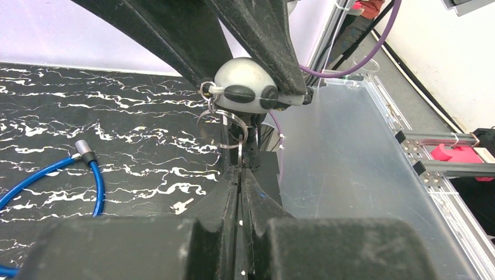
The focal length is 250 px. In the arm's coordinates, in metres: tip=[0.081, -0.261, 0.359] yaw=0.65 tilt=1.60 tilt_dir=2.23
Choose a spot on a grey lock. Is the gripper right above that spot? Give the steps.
Grey lock: pixel (245, 94)
Going straight down, the gripper lands at: (238, 172)
Offset right in the picture: about -0.008 m (as if seen from straight overhead; perspective puts the point's pixel right of the landing spot)
Offset up in the picture: about -0.012 m (as if seen from straight overhead; perspective puts the point's pixel above the landing spot)
Picture right, in the arm's axes = (cos(yaw), sin(yaw)) = (cos(0.65), sin(0.65)) = (0.796, 0.605)
Picture up, in the arm's axes = (-sin(yaw), cos(yaw)) = (-0.605, 0.796)
Move = offset right * picture right + offset up * picture up = -0.008 * (0.796, 0.605) + (-0.012) * (-0.605, 0.796) = (0.001, -0.014) m
New position = tip + move = (0.081, -0.261) + (0.001, -0.014) = (0.082, -0.275) m
Length of the move = sqrt(0.001^2 + (-0.014)^2) = 0.014 m
Lined up (within 0.02 m)? 0.014 < 0.02, so yes
